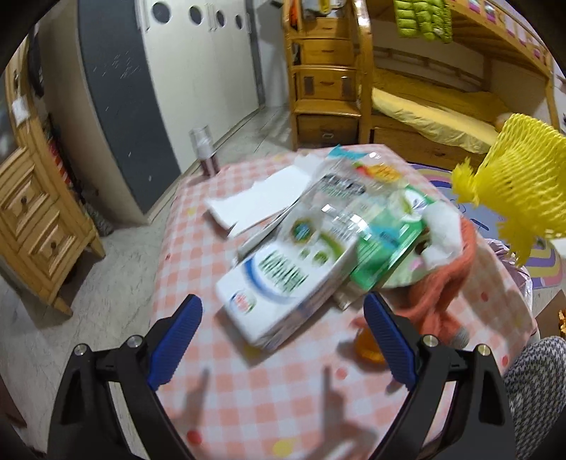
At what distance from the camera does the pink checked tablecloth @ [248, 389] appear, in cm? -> Depth: 14.2 centimetres.
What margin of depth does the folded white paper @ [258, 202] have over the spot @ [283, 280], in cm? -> Just about 14.0 centimetres.
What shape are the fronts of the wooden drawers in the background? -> Rectangular
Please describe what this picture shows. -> A gripper with dark fingers is positioned over a table with a checked cloth, on which assorted packaging, paper and fabric are piled, with wooden furniture and a bed in the background.
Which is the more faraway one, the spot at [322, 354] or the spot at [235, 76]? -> The spot at [235, 76] is deeper.
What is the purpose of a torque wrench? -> A torque wrench is used to tighten a fastener to a specified torque.
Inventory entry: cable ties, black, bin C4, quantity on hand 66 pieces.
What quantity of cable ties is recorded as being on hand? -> The recorded quantity on hand is 66 pieces.
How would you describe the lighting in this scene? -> Bright and fairly even
